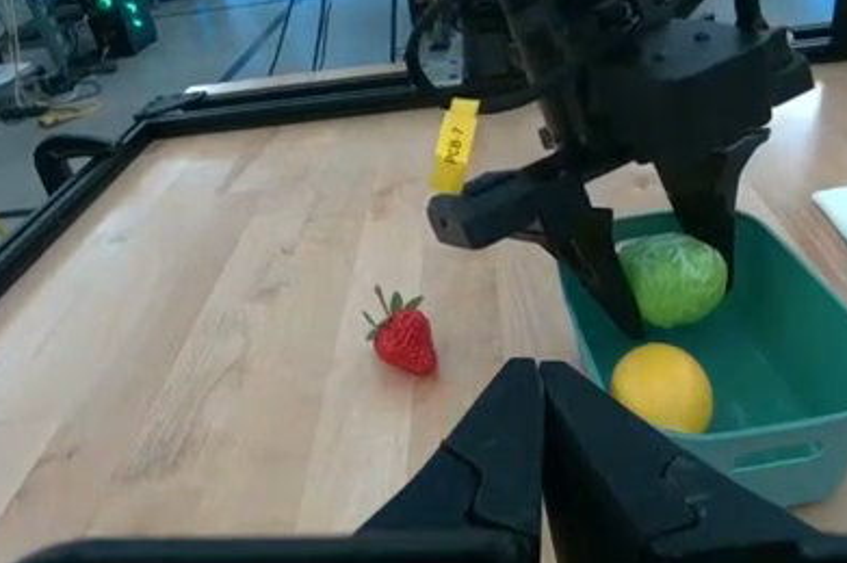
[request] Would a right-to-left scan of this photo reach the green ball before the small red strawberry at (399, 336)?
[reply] Yes.
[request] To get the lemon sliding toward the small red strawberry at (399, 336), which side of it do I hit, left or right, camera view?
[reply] Right.
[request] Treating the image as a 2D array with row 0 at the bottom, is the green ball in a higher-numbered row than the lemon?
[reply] Yes.
